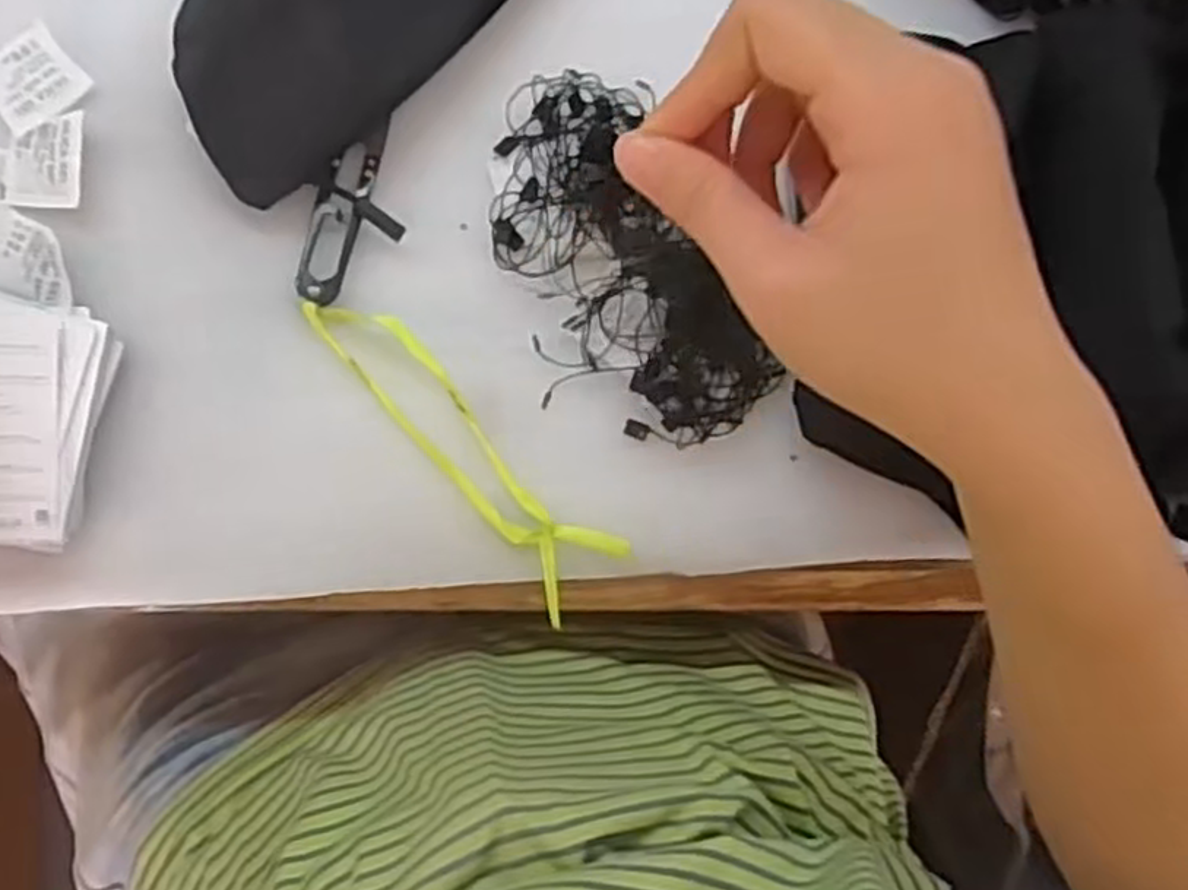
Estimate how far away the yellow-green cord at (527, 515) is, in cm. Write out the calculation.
Edges: (302, 308), (559, 565)
True size ≈ 15.1 cm
Size in the image = √((559 - 302)² + (565 - 308)²) = 363 px
Focal length ≈ 1020 px
Depth = focal length · true size / size in the image = 1020 · 15.1 / 363 = 42.4 cm
